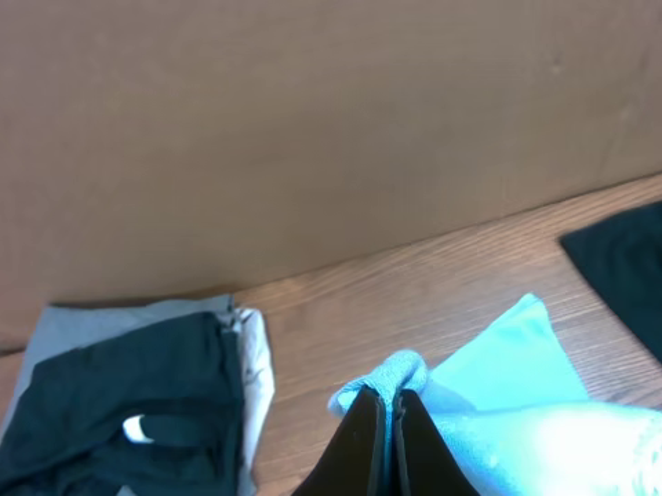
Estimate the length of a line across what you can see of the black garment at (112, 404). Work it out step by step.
Actual size ≈ 22.8 cm
Opposite edges: (18, 404), (242, 404)
Size in the image = 242 - 18 = 224 px
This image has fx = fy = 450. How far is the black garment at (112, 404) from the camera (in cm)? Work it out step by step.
Distance from the camera = focal length × actual size / size in the image = 450 × 22.8 / 224 = 45.8 cm
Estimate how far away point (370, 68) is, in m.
0.354
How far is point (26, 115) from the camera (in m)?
0.316
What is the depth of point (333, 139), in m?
0.412
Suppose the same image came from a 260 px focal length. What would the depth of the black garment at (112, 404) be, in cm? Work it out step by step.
Distance from the camera = focal length × actual size / size in the image = 260 × 22.8 / 224 = 26.5 cm
